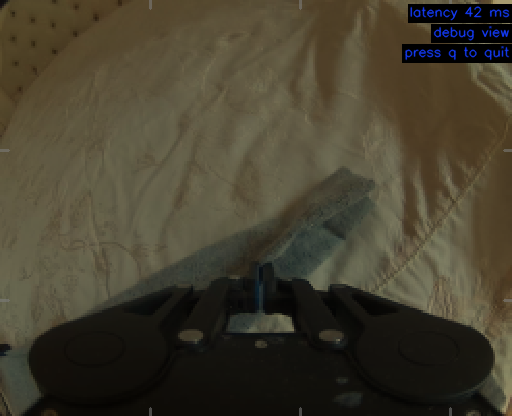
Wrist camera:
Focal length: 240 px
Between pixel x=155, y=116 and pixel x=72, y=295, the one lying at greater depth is pixel x=155, y=116.
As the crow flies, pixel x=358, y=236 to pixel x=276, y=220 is 8 cm.
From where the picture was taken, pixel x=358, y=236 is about 21 cm away.
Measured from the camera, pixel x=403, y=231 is 20 cm away.
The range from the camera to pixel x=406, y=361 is 4 cm.
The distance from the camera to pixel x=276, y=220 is 24 cm.
